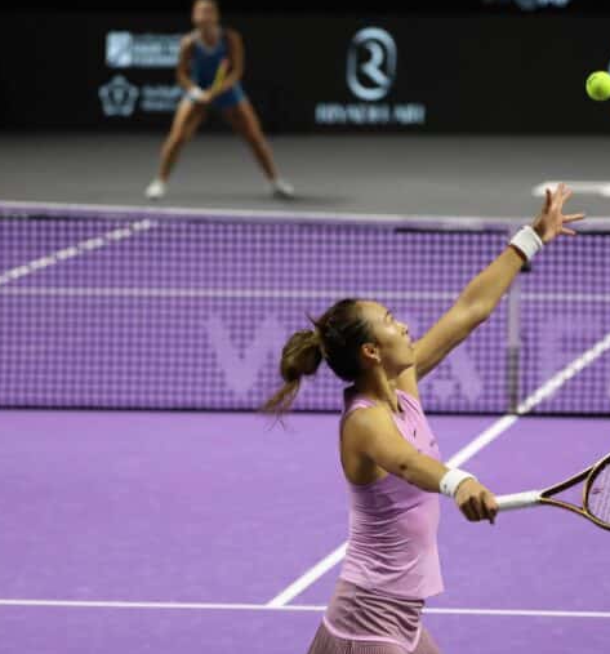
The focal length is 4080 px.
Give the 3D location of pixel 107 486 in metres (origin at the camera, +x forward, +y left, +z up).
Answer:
(16.35, 0.79, -0.64)

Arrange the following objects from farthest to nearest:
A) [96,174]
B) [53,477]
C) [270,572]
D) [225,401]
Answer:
[96,174] → [225,401] → [53,477] → [270,572]

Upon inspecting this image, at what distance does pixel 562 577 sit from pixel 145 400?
615cm

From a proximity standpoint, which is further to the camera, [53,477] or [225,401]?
[225,401]

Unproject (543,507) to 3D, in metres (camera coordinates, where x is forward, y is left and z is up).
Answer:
(15.75, -0.92, -0.70)

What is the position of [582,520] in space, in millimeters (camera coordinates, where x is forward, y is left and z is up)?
(15293, -1040, -726)

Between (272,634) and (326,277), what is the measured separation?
13153 mm

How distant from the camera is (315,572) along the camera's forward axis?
1382 centimetres

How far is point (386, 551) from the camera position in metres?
8.85

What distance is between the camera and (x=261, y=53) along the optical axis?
138 ft

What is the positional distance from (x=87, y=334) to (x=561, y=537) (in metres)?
7.49

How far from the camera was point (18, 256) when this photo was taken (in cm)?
2734

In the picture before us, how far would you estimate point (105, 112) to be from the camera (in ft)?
141

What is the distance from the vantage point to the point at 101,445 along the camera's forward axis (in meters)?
17.8

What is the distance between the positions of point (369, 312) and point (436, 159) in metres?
31.3

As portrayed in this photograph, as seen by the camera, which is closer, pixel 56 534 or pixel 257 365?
pixel 56 534

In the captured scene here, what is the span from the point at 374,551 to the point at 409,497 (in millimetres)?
152

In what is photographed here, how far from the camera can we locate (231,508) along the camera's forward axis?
51.5 feet

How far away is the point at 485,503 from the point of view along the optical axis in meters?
7.84

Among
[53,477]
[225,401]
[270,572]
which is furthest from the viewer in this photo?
[225,401]

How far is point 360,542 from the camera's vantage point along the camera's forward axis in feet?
29.2

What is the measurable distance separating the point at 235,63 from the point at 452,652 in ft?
63.2

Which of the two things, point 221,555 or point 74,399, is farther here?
point 74,399
